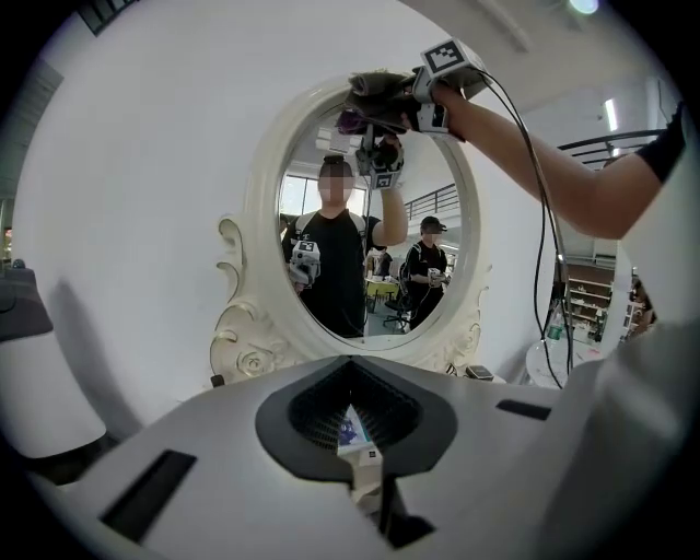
Point <232, 162> has a depth from the camera of 18.9 cm.
The estimated depth of point <278, 161> from the camera is 20.7 cm.
Between point <223, 342> and point <257, 150>, the one closer to the camera is point <257, 150>.
The camera depth at point <264, 190> is 20.8 cm.
Given point <276, 222> and point <461, 216>, the farther one from the lens is point <461, 216>.
